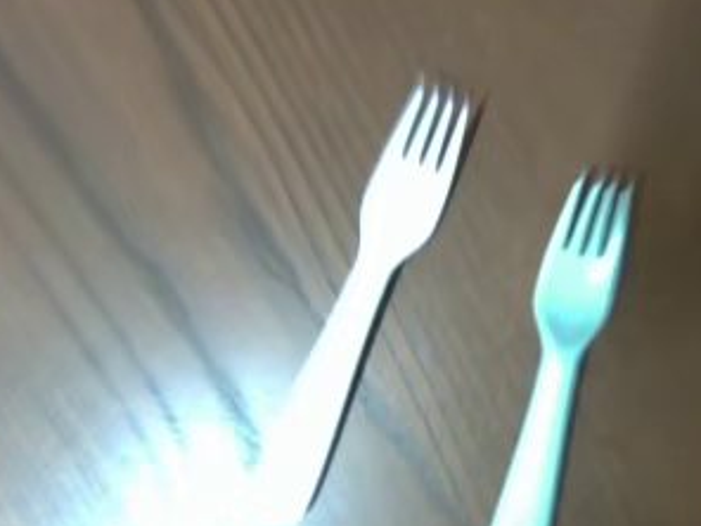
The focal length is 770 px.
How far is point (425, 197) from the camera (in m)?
0.268
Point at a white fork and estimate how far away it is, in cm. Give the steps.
Position in the image: (410, 183)
Edges: (265, 524), (451, 91)
Span in the image = sqrt((451 - 265)^2 + (524 - 91)^2) = 471 px
Actual span ≈ 16.9 cm
Depth = focal length * actual span / span in the image = 770 * 16.9 / 471 = 27.6 cm
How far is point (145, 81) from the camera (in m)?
0.272
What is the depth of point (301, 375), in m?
0.278
